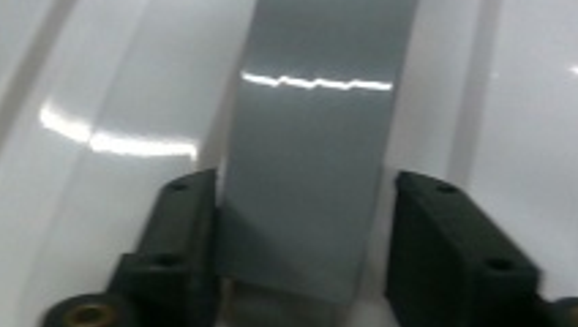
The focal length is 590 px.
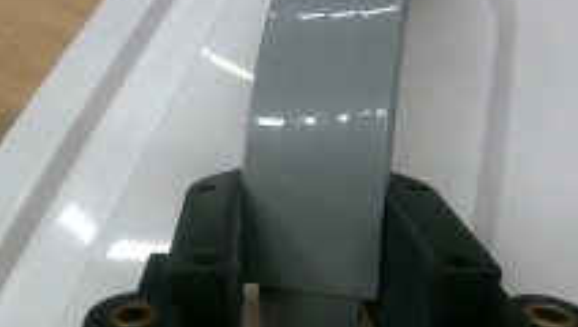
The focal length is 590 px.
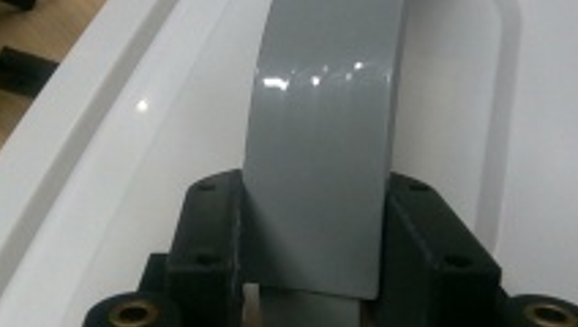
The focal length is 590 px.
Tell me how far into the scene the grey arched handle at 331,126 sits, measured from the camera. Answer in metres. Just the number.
0.102

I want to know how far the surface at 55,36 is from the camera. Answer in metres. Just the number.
0.375

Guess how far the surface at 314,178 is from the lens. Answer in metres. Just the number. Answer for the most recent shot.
0.102

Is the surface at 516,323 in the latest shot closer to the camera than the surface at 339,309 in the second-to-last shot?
Yep

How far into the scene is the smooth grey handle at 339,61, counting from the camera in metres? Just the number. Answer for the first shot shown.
0.083

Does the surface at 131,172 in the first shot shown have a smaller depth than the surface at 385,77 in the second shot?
Nope

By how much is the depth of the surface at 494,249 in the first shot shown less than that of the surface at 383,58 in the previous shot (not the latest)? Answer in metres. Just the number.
0.032

